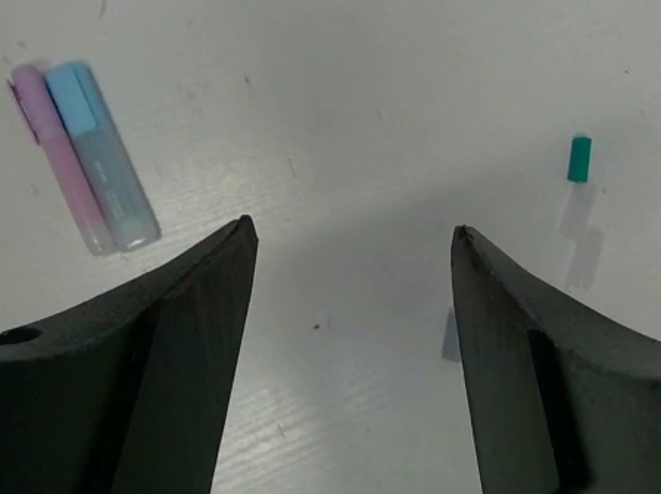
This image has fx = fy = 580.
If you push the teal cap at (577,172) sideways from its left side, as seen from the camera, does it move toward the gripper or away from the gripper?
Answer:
Away from the gripper.
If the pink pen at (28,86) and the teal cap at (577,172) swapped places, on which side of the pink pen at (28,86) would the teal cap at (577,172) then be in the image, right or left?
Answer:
Left.
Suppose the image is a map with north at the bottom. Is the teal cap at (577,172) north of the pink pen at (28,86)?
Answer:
Yes.
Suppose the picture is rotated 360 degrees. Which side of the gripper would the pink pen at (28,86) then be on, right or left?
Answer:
Left.
